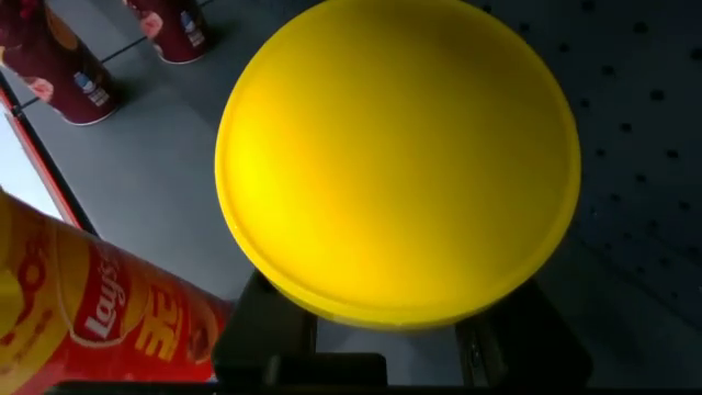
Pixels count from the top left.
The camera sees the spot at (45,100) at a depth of 34 centimetres.
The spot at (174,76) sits 40 centimetres from the camera.
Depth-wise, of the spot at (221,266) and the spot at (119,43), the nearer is the spot at (221,266).
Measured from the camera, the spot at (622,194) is 23 centimetres away.
